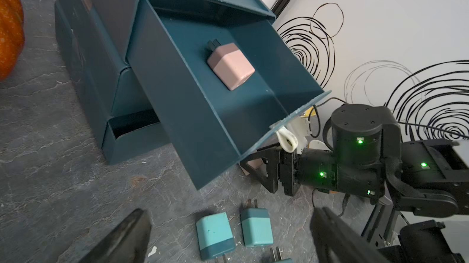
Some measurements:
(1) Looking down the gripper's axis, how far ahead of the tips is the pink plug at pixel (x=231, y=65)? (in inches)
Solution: 6.4in.
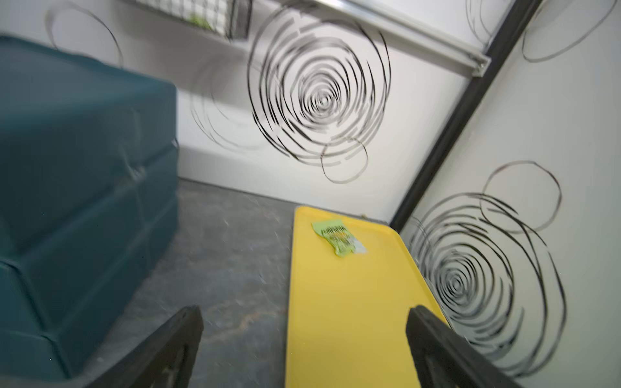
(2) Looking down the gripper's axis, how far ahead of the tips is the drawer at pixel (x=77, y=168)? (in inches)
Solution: 3.2in.
